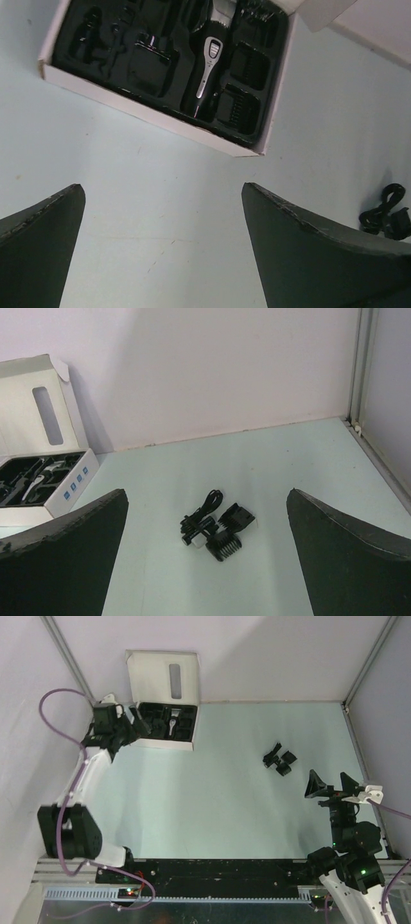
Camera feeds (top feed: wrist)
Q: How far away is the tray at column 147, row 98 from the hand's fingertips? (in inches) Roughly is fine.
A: around 7 inches
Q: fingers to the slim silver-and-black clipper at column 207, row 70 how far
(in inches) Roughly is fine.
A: around 9 inches
